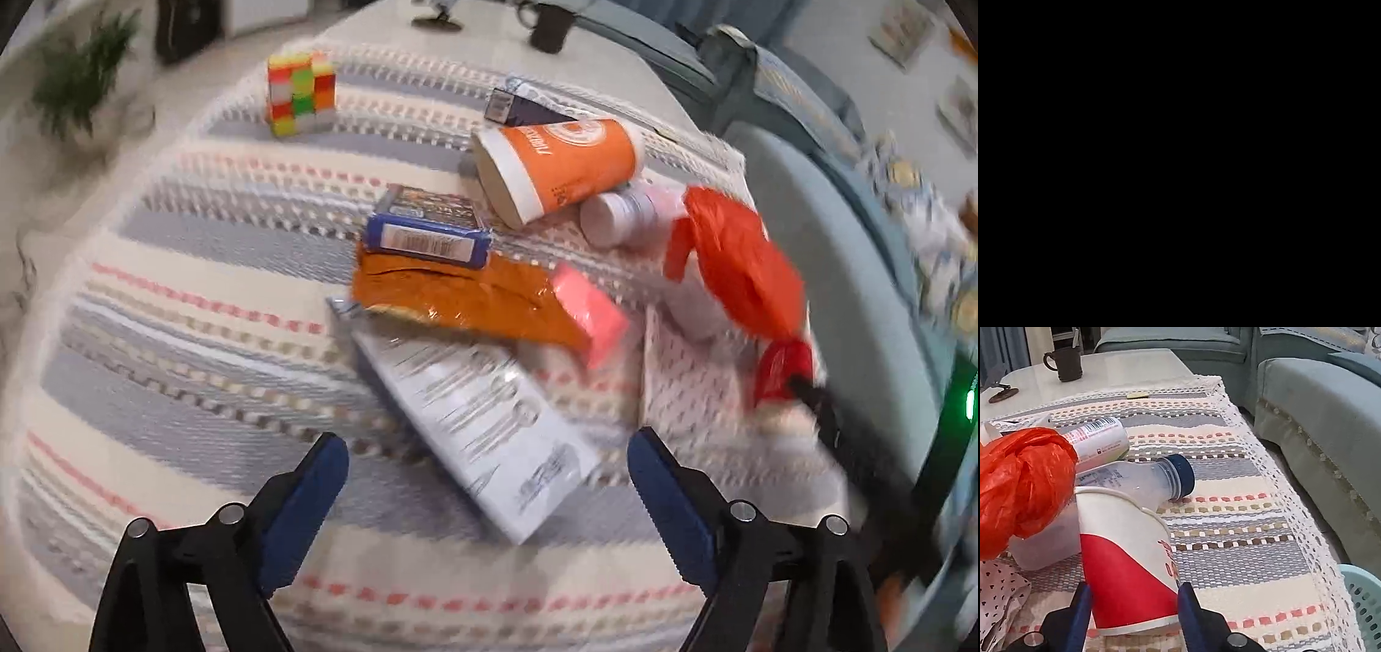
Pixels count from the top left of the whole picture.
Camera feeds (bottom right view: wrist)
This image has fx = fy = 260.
From the viewpoint of this photo, the dark mug @ [1066, 362] is 0.583 metres away.
In camera coordinates, the red plastic bag @ [989, 503] has a depth of 0.096 metres.
From where the picture was taken, the point at [1227, 566] is about 0.190 metres away.
In camera coordinates, the striped tablecloth @ [1243, 550] has a depth of 0.202 metres.
